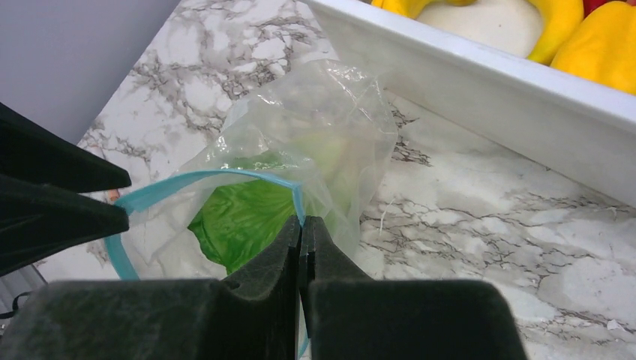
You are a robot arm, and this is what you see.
Quick one: depth of the surface at (107, 157), in centimetres? -> 51.6 centimetres.
what is distance of the surface at (376, 253) to the camera
(Unit: centimetres) -> 32.1 centimetres.
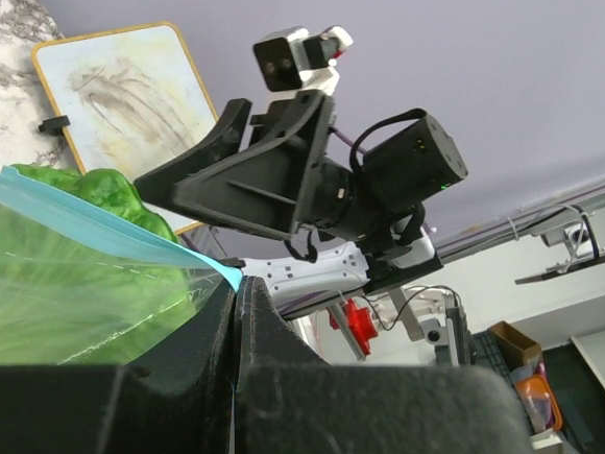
Quick one: depth of the surface at (73, 367), in centimetres? -> 3.3 centimetres.
what is distance of the surface at (501, 215) to the camera
(Unit: centimetres) -> 84.7 centimetres.
